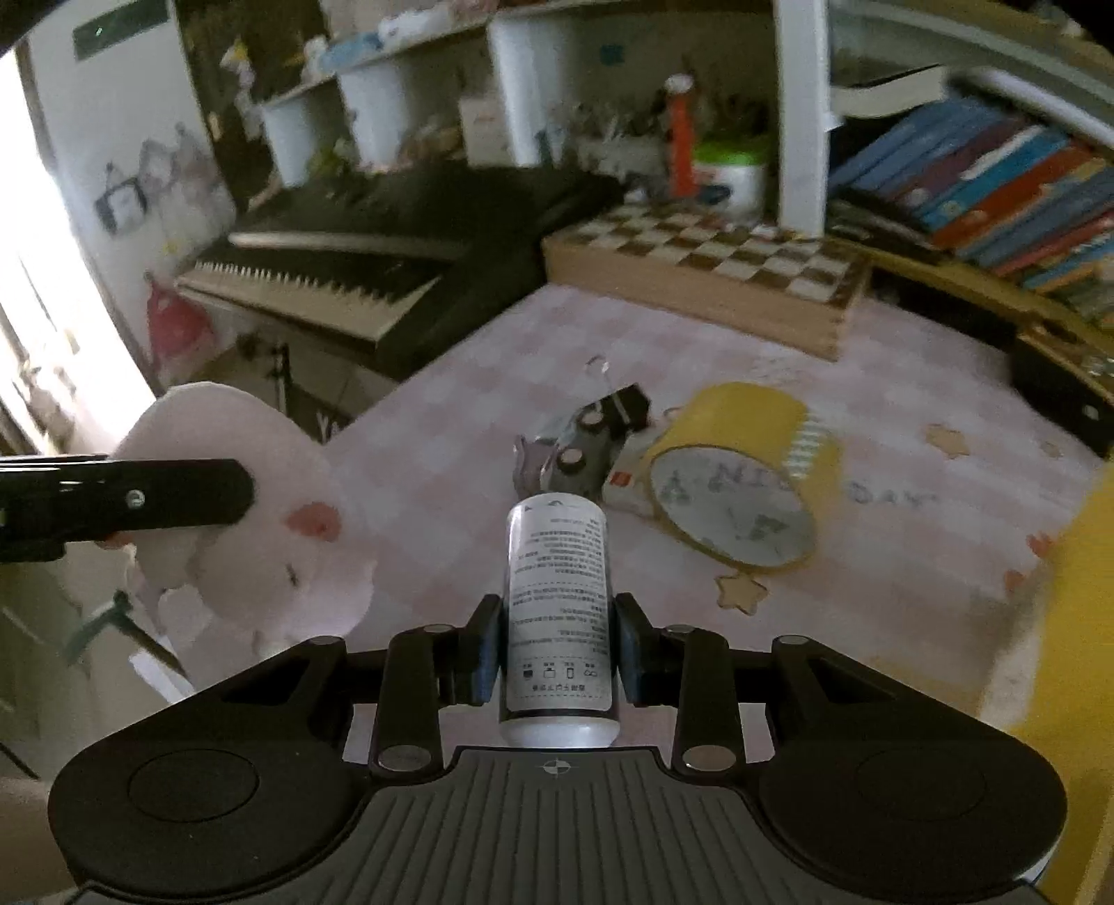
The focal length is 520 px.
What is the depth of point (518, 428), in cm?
34.4
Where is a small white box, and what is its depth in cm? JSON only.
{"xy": [626, 479], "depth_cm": 29.0}
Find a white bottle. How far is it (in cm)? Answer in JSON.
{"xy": [558, 598], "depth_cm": 12.1}
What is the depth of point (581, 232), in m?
0.464
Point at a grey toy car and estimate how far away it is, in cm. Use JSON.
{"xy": [567, 451], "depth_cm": 26.0}
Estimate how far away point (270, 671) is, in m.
0.071
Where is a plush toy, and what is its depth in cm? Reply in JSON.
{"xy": [261, 569], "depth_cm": 12.6}
